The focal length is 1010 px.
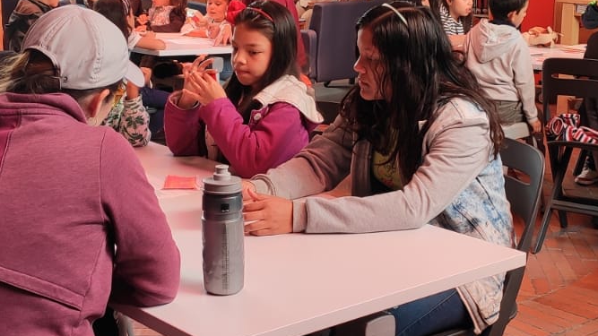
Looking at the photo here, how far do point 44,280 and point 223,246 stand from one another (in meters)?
0.38

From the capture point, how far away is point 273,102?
2918 mm

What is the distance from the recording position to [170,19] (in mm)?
6998

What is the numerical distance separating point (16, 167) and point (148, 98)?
3577 millimetres

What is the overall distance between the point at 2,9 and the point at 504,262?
6.06 meters

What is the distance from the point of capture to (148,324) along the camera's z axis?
1.88 meters

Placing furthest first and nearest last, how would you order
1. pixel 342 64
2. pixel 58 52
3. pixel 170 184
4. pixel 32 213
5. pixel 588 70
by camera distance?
pixel 342 64, pixel 588 70, pixel 170 184, pixel 58 52, pixel 32 213

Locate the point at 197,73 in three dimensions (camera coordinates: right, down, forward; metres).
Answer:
(-0.29, -0.27, 2.89)

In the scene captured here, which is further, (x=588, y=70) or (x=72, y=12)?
(x=588, y=70)

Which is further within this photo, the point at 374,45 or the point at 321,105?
the point at 321,105

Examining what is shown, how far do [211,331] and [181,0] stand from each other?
18.3 ft

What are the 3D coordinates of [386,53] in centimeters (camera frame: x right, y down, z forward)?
(21, -28, 242)

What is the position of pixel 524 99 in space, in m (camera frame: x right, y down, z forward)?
(1.12, -0.34, 5.00)

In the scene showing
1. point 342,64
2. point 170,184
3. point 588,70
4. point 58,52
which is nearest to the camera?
point 58,52

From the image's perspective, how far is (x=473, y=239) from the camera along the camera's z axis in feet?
7.43

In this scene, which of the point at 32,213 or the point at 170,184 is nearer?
the point at 32,213

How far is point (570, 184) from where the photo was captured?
5.65 metres

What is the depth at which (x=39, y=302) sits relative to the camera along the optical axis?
162 centimetres

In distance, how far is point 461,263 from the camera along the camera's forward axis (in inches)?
82.3

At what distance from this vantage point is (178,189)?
272 centimetres

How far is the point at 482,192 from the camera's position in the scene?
247 centimetres

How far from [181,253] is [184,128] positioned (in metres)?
0.95

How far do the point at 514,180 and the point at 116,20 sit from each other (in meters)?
3.19
